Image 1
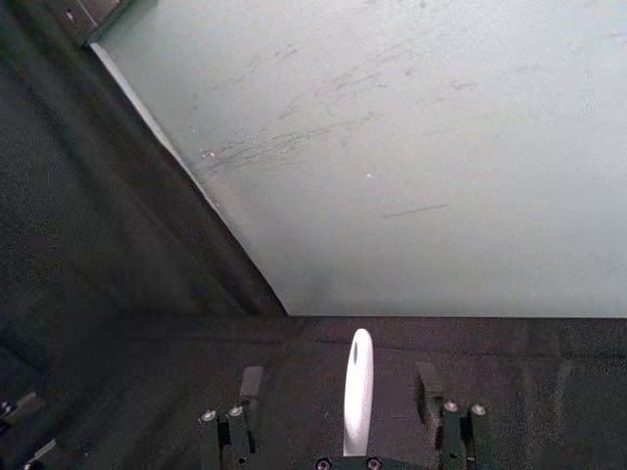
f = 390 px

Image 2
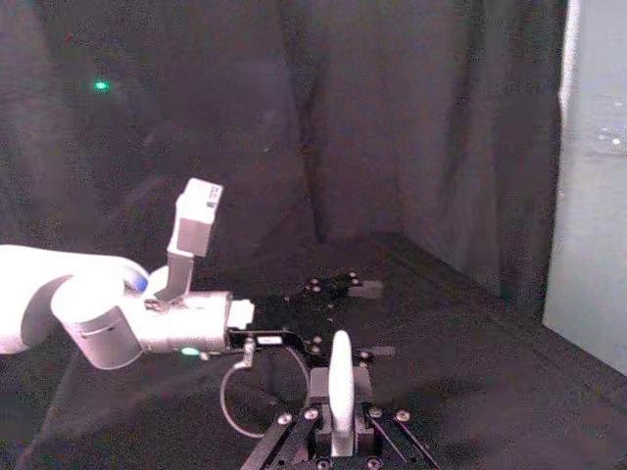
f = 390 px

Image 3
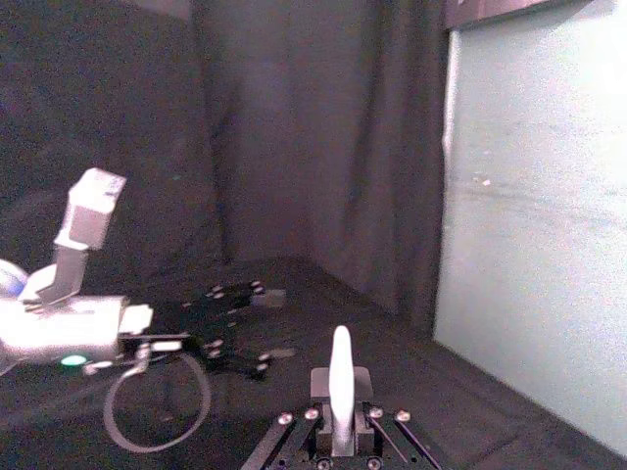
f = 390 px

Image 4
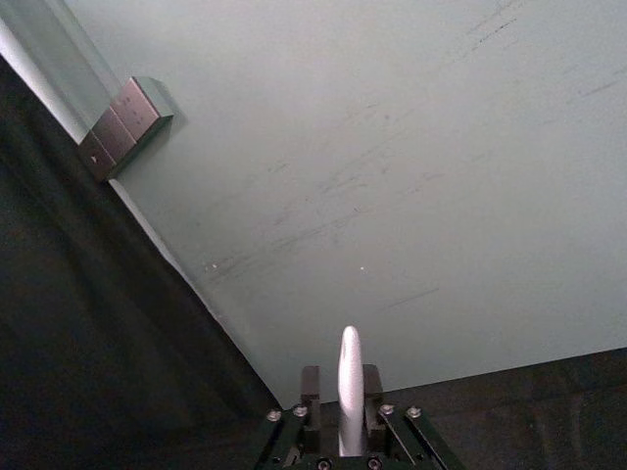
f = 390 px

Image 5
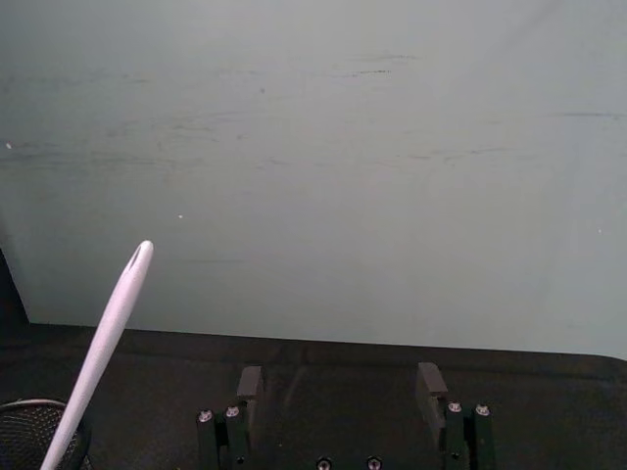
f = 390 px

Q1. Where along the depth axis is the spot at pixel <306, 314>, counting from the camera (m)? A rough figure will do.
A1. 0.76 m.

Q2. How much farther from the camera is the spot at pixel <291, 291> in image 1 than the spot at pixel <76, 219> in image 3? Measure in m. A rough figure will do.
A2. 0.78 m.

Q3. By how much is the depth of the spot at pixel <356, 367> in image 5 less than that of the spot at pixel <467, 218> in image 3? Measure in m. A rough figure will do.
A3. 0.47 m.

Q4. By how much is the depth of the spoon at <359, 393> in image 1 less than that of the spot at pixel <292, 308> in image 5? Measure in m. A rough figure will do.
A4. 0.60 m.

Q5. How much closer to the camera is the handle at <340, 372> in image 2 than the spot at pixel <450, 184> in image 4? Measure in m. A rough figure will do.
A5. 0.46 m.

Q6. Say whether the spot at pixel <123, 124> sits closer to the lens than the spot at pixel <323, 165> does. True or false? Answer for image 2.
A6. True.

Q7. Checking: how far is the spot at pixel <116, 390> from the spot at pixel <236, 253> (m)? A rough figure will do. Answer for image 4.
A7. 0.40 m.

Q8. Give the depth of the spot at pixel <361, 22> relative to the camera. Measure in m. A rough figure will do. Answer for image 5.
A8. 0.56 m.

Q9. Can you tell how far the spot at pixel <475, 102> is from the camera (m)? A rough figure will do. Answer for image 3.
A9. 0.77 m.

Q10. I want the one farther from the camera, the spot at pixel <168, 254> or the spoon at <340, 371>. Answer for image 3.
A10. The spot at pixel <168, 254>.

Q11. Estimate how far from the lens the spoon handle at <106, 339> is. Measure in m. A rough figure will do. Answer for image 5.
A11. 0.18 m.

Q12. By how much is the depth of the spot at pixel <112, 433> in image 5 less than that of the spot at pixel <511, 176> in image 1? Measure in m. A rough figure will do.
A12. 0.27 m.

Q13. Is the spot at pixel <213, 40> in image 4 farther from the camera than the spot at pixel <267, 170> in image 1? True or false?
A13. False.

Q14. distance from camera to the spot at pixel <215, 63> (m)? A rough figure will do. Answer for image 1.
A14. 0.69 m.

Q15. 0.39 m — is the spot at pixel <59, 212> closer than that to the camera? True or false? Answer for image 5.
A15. False.

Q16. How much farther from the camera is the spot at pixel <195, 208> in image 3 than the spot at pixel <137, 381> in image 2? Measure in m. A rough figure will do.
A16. 0.29 m.

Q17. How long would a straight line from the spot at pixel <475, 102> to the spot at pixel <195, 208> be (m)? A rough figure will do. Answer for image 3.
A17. 0.60 m.

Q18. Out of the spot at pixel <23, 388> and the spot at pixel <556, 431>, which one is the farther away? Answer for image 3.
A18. The spot at pixel <23, 388>.

